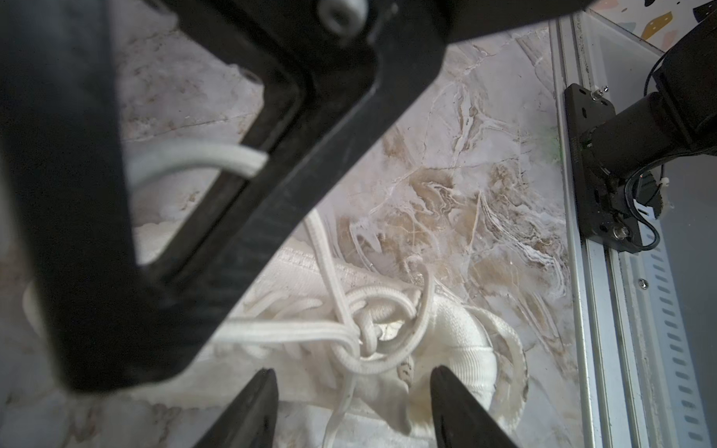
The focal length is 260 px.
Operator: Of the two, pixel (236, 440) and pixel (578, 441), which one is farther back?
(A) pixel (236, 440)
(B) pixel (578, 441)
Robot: B
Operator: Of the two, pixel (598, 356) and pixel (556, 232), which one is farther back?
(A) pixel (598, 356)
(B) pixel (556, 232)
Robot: B
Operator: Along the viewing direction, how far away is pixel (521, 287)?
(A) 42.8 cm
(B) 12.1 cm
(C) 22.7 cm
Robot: C
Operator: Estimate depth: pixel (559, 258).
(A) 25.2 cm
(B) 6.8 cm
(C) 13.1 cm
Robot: A
